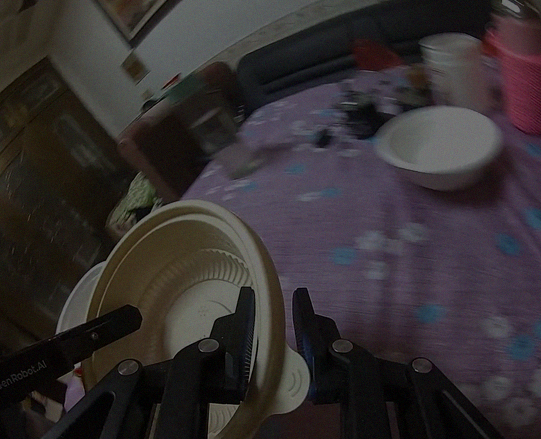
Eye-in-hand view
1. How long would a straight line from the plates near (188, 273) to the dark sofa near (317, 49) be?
Around 56.8 inches, point to point.
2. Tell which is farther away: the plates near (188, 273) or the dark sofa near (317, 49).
The dark sofa lies farther out.
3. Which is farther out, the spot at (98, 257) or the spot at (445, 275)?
Looks like the spot at (98, 257).
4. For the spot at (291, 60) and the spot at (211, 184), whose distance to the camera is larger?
The spot at (291, 60) lies farther out.
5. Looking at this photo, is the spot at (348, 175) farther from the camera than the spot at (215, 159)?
Nope.
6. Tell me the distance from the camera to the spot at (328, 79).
Close to 49.0 inches.
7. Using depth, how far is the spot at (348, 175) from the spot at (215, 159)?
About 9.8 inches.
